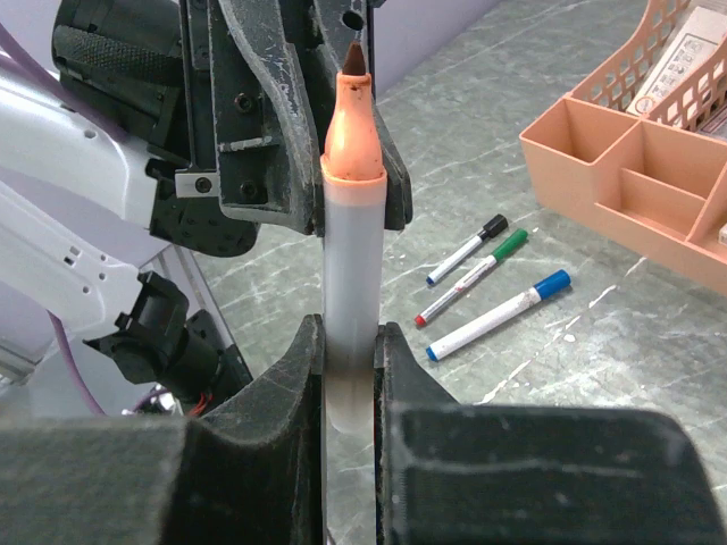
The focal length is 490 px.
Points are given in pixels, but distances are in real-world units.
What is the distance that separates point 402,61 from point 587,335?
22.48 inches

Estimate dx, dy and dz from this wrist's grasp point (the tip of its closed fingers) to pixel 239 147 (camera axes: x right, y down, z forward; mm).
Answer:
(-41, -61, 19)

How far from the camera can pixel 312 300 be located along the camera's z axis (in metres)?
0.57

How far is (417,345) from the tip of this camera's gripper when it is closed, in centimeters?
33.0

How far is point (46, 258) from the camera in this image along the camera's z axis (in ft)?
1.27

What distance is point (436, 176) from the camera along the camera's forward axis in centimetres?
60.6

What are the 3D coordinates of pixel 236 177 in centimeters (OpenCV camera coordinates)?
(-4.4, -3.3, 17.2)

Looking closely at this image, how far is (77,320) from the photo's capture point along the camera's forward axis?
16.56 inches

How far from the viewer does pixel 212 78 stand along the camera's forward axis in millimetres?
169

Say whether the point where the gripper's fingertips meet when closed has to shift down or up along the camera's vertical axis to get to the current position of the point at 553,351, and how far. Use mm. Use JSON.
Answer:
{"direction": "down", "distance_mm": 48}

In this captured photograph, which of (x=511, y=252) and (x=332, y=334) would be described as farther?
(x=511, y=252)

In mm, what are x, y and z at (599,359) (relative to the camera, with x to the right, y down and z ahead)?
(189, 69, 386)

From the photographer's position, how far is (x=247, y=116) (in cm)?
17.1

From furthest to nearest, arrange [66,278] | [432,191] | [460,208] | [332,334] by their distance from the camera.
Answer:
[432,191]
[460,208]
[66,278]
[332,334]

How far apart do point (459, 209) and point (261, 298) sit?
26.1 centimetres

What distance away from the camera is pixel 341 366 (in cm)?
13.2

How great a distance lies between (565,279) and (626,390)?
10.7 centimetres

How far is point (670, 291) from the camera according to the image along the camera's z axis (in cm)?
39.4

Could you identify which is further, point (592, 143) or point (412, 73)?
point (412, 73)

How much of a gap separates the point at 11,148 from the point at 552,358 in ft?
1.32

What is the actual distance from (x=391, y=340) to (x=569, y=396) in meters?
0.31

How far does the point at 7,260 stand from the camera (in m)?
0.38

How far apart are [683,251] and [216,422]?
16.13 inches

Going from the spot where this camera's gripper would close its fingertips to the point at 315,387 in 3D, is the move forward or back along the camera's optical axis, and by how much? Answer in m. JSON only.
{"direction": "back", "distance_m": 0.050}

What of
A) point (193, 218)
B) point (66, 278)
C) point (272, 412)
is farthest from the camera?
point (66, 278)

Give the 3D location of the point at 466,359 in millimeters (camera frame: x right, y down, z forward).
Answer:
(92, 78, 439)

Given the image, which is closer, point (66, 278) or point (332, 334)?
point (332, 334)
